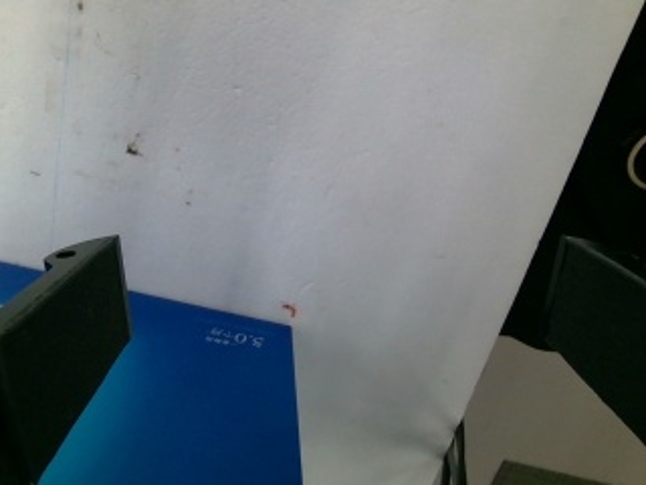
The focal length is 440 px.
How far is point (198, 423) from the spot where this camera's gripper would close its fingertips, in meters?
0.112

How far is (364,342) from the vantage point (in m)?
0.300

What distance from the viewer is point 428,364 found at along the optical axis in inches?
12.28

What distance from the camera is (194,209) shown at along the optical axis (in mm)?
260

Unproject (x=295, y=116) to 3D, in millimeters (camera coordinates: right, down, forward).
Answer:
(-16, -72, 250)

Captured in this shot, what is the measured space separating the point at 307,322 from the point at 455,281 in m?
0.101

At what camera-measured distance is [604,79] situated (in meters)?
0.264

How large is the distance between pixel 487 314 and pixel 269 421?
6.93 inches

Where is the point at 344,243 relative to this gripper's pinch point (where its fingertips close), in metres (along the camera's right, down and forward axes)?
(0.010, -0.007, 0.163)

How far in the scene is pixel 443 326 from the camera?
30.3cm

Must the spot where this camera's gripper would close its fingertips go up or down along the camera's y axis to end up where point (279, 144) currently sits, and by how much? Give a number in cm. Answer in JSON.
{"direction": "up", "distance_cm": 6.5}

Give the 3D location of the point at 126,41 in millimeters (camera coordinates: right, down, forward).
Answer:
(-106, -108, 228)

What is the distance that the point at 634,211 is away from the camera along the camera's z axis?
41.4 centimetres

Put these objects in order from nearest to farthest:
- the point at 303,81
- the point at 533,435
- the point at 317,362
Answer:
the point at 303,81
the point at 317,362
the point at 533,435

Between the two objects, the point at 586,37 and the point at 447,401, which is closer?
the point at 586,37

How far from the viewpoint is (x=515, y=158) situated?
0.895 feet

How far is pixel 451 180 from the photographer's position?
272 millimetres

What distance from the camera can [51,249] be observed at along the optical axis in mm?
254

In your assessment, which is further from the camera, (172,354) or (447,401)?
(447,401)

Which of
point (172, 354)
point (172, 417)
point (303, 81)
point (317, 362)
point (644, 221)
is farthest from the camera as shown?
point (644, 221)

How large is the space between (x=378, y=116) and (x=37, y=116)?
0.632 feet

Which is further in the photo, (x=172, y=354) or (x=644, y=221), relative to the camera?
(x=644, y=221)

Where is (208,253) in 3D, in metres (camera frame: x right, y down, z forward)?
(-0.071, 0.007, 0.269)

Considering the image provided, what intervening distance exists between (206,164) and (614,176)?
0.364 metres

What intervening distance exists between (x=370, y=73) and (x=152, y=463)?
0.714 feet

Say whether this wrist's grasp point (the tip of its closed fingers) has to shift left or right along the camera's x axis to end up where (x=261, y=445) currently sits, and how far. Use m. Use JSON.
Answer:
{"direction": "left", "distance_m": 0.029}

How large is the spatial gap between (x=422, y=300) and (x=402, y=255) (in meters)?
0.035
